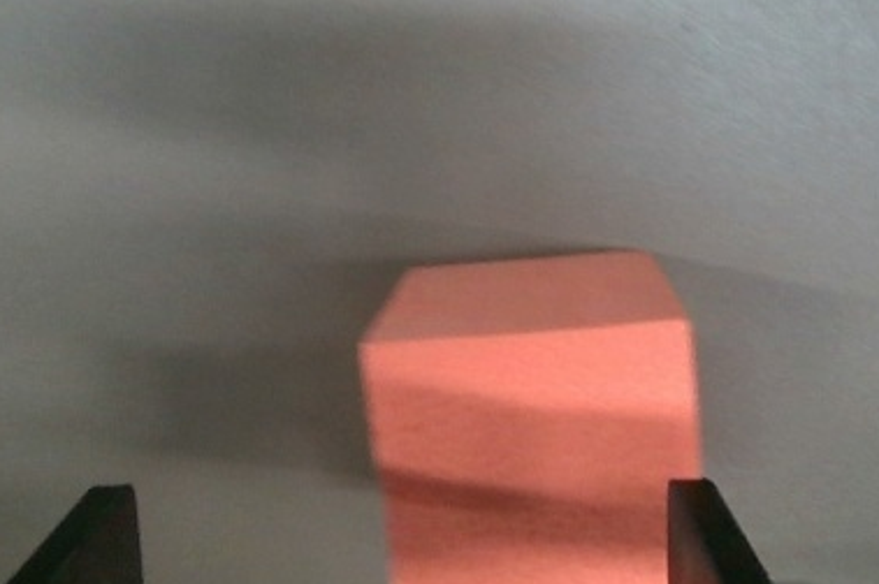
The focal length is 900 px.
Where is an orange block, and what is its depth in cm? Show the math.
Pixel: (529, 383)
Edge pixels: (376, 459), (699, 433)
Apparent size = sqrt((699 - 376)^2 + (459 - 433)^2) = 324 px
Real size ≈ 5.9 cm
Depth = focal length * real size / apparent size = 900 * 5.9 / 324 = 16.4 cm
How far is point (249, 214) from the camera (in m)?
0.224
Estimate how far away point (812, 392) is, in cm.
21.9
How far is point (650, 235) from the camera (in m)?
0.217
